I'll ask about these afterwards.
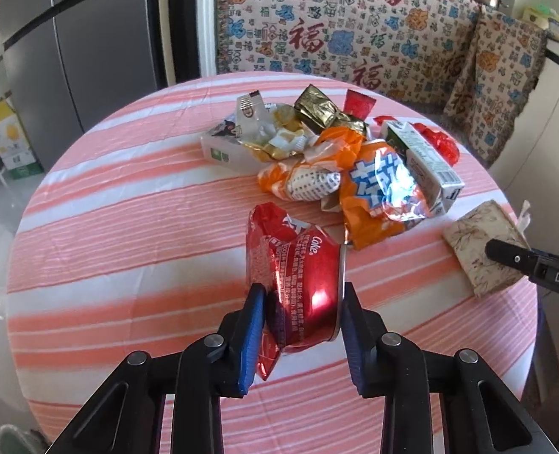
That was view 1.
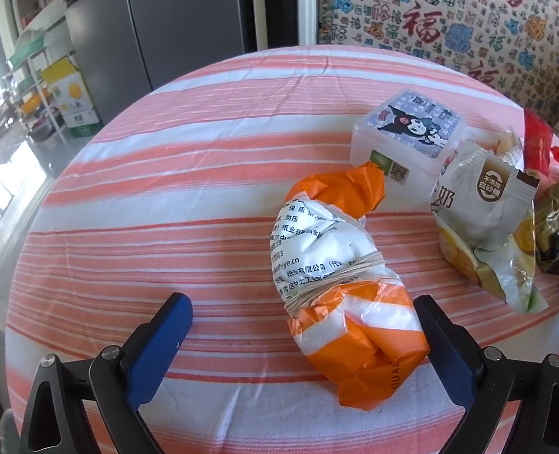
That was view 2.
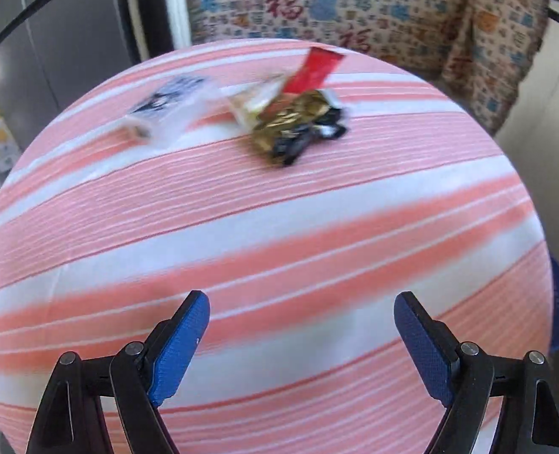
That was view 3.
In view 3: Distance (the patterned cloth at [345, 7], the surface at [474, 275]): 87.5 cm
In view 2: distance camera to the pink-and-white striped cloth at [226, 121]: 20.7 cm
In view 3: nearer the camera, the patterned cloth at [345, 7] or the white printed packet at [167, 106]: The white printed packet
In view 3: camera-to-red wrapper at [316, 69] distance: 23.5 cm
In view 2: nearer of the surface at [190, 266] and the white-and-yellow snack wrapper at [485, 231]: The white-and-yellow snack wrapper at [485, 231]
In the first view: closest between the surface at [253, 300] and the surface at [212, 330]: The surface at [253, 300]
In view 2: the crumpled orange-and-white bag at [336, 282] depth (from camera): 8.3 cm
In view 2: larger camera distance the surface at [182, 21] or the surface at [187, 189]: The surface at [182, 21]
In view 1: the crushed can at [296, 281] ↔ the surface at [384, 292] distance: 11.3 cm
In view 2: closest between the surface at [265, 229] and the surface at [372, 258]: The surface at [372, 258]
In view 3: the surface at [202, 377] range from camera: 11.6 cm
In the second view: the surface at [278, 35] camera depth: 61.6 cm
